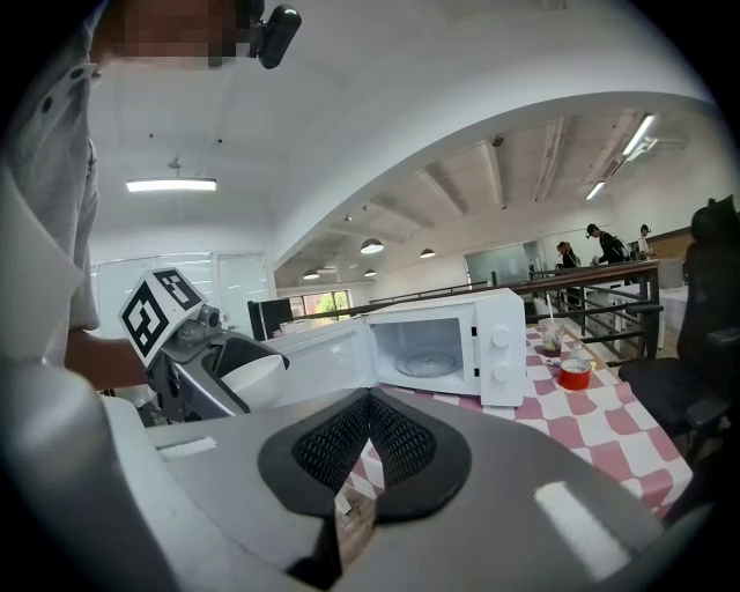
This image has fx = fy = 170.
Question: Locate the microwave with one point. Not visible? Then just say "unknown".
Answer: (446, 345)

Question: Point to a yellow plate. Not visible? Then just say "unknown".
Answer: unknown

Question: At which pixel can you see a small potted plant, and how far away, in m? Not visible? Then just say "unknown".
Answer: unknown

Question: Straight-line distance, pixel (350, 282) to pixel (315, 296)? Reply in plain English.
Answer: Approximately 1.20 m.

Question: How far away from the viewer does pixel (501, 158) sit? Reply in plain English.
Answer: I'd estimate 2.52 m.

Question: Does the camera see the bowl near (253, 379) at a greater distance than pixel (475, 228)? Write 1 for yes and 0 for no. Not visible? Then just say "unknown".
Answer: 0

